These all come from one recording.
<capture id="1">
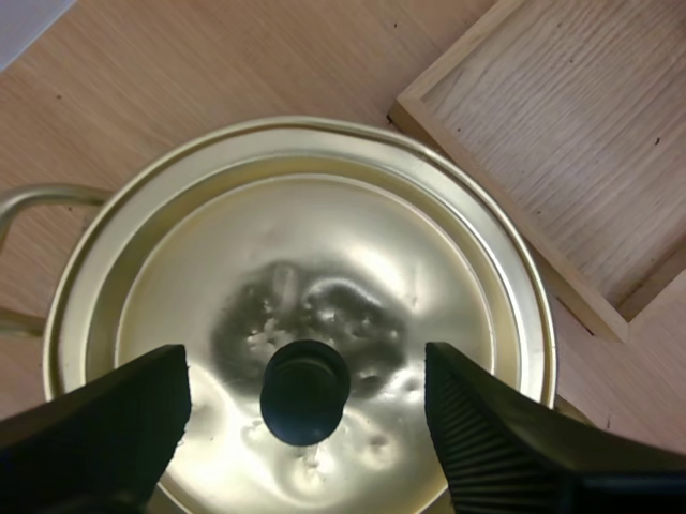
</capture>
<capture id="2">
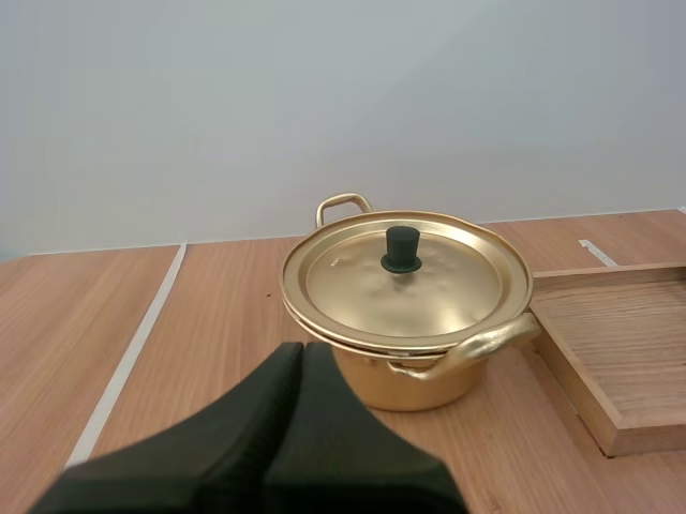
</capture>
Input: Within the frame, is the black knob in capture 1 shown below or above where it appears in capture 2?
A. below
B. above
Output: A.
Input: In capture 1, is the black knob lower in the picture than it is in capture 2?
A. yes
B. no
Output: A.
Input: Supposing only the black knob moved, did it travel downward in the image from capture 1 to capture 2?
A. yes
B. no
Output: B.
